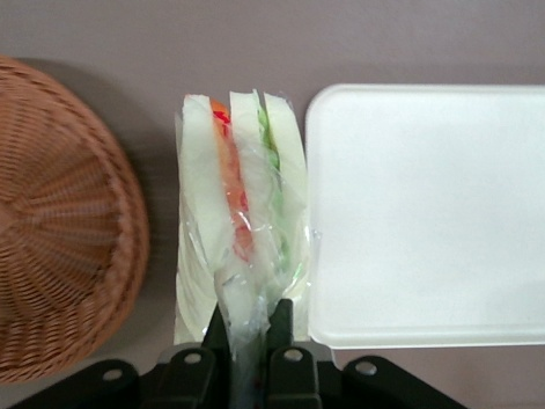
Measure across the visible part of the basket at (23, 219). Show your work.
Physical size: about 26.3 cm
Edges: (42, 73), (42, 375)
Size in pixels = 375 - 73 = 302 px
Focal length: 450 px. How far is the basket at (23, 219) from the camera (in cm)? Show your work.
Distance from the camera = focal length * physical size / size in pixels = 450 * 26.3 / 302 = 39.2 cm
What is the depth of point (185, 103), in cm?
19.2
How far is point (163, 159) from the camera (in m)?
0.42
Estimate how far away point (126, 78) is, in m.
0.40
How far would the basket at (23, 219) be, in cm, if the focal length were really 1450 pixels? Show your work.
Distance from the camera = focal length * physical size / size in pixels = 1450 * 26.3 / 302 = 126.3 cm
